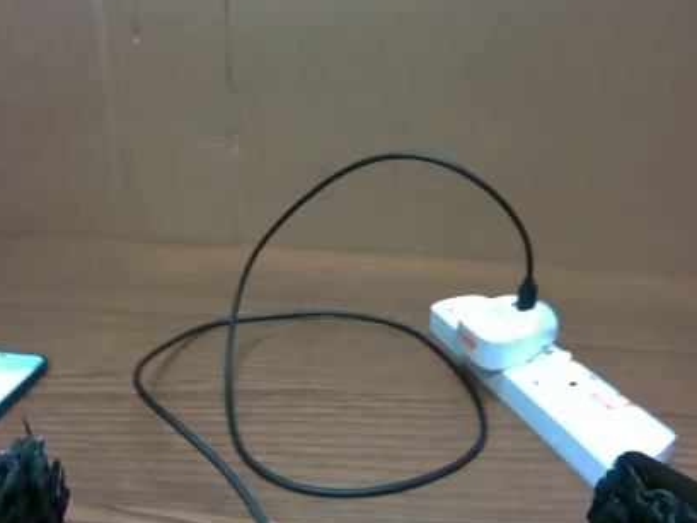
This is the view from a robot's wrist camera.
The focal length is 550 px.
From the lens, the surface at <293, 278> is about 22.5 in away.
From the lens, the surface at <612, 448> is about 12.6 in away.
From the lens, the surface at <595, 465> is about 12.6 in away.
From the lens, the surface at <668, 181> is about 22.7 in away.
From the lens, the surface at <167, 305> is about 20.2 in away.
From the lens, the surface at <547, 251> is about 24.4 in away.
